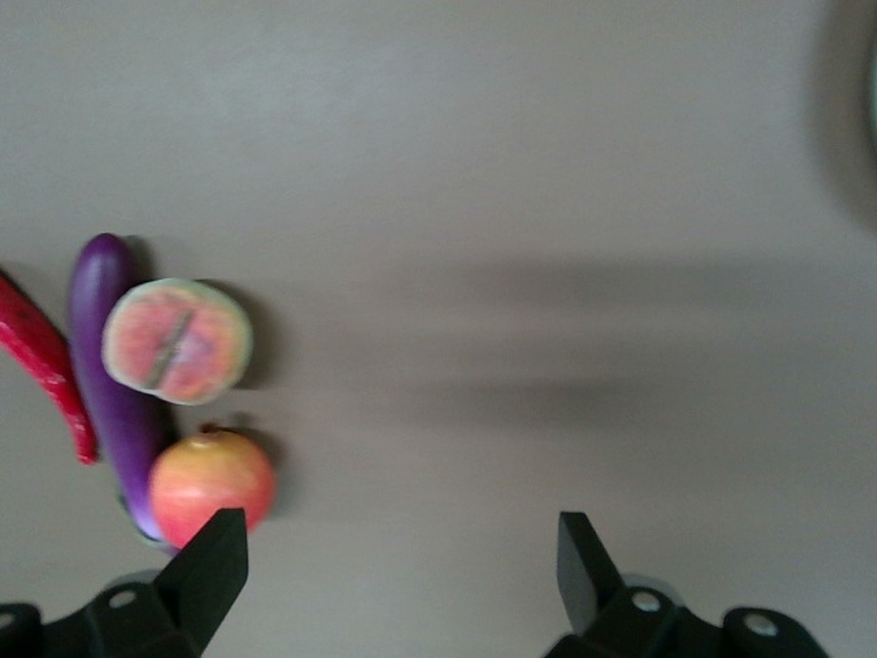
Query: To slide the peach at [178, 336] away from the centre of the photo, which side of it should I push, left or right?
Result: Right
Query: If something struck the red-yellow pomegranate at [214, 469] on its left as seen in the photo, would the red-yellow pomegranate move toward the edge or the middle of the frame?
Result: The middle
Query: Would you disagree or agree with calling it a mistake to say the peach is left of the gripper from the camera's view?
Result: Disagree
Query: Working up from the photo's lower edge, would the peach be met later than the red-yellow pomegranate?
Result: Yes
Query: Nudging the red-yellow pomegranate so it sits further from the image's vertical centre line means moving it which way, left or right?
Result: Left
